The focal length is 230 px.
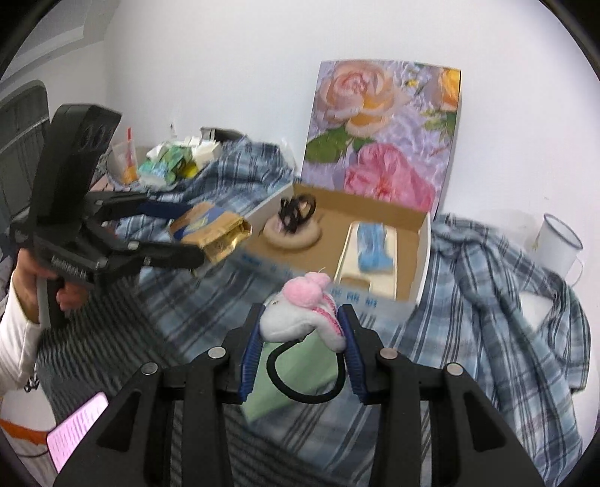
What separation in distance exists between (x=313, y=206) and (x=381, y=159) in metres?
0.165

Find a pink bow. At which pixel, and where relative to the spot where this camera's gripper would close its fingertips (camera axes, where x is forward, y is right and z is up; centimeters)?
(300, 315), offset (-3.2, -0.1, 0.8)

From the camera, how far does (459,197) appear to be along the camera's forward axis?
0.394 meters

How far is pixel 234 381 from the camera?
0.215ft

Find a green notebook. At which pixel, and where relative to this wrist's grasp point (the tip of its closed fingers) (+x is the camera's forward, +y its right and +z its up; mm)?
[300, 371], offset (49, 0, -67)

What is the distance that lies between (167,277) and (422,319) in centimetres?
32.4

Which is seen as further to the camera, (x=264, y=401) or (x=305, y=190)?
(x=305, y=190)

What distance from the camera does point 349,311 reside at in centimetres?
10.6

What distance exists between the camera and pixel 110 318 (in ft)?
0.608

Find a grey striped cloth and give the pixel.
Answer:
[124,307]

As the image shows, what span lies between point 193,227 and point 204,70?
0.815 metres

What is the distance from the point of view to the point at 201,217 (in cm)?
18.8

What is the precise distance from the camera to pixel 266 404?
15.3 cm

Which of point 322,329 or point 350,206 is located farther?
point 350,206

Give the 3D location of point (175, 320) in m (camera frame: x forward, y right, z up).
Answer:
(0.227, -0.141, -0.080)

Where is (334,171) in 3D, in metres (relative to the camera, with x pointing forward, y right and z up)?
(0.446, 0.071, 0.160)

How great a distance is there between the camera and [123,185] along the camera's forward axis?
549 millimetres

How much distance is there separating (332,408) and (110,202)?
26.0 centimetres

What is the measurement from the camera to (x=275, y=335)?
0.316 feet

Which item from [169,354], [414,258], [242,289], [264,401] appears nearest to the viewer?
[264,401]
